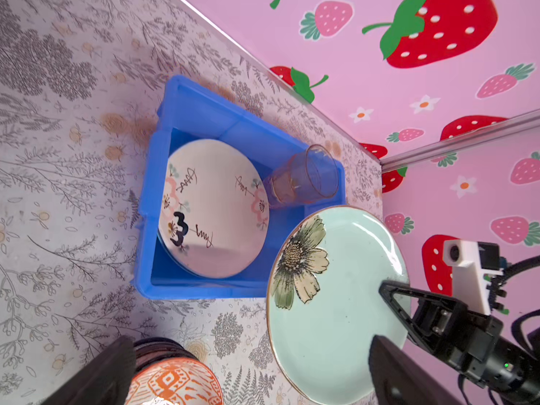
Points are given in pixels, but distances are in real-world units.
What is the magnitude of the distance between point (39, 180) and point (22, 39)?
0.16 meters

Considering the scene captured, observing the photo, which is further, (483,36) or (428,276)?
(428,276)

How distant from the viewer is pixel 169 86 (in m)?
0.29

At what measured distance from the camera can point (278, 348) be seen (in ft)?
0.76

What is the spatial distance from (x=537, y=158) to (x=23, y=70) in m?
1.01

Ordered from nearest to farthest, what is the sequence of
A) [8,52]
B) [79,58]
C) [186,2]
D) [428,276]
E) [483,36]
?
[8,52]
[79,58]
[186,2]
[483,36]
[428,276]

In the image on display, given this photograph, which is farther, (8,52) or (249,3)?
(249,3)

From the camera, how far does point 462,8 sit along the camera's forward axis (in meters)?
0.46

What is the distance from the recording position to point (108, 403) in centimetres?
7.3

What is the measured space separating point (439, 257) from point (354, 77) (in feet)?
1.75

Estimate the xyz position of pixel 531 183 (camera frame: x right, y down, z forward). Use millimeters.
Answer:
(636, -42, 644)

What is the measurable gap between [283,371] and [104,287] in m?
0.23

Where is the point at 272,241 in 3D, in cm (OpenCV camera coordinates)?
(0.3, 7.3, 47.7)

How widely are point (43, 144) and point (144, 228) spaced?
164 mm

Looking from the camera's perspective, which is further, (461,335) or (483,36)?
(483,36)

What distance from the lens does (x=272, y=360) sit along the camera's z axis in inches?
17.11

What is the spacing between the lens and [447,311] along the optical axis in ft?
0.96

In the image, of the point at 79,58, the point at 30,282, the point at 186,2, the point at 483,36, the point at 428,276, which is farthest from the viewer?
the point at 428,276

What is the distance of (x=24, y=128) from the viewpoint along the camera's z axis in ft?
0.86

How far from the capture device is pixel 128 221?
0.32 meters

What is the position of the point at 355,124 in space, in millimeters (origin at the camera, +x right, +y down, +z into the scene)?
(250, -214, 751)

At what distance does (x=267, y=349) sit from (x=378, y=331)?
0.696 ft

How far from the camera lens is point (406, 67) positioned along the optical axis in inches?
22.41
